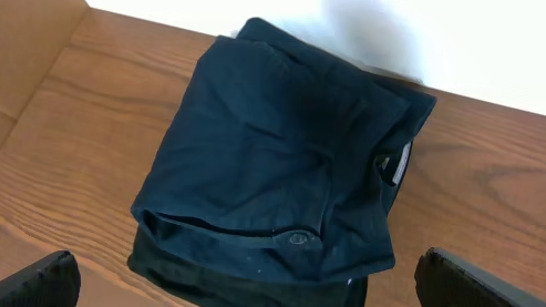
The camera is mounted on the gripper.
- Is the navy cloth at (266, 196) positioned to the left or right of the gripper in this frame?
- Right
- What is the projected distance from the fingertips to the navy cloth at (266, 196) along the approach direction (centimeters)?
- 21.5 cm
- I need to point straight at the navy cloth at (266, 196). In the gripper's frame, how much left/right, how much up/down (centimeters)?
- Right 1.7 cm, down 12.7 cm
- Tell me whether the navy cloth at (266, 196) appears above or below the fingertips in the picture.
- Above
